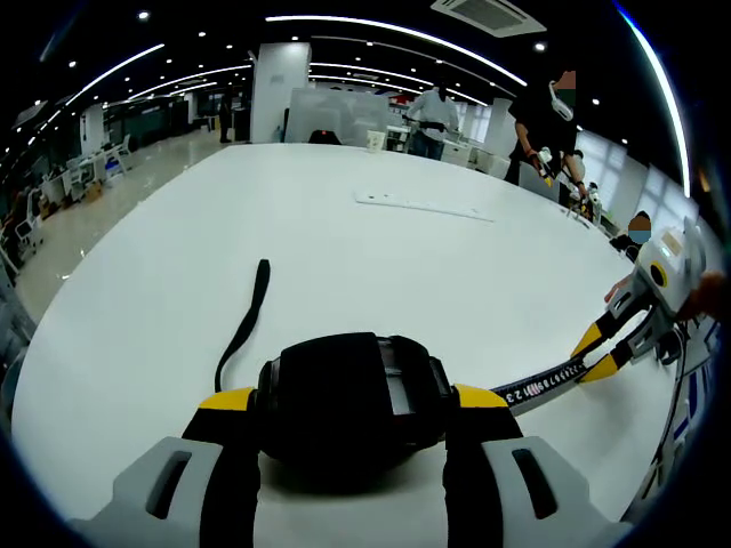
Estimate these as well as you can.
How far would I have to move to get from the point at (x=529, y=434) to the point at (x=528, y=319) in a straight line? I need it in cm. approximately 14.9 cm
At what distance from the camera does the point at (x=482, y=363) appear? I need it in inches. approximately 7.3 in
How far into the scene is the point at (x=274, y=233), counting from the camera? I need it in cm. approximately 29.9 cm
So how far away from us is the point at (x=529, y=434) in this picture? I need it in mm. approximately 130 mm
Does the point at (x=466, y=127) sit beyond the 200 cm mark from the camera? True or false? true
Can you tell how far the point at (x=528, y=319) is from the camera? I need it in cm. approximately 23.8 cm
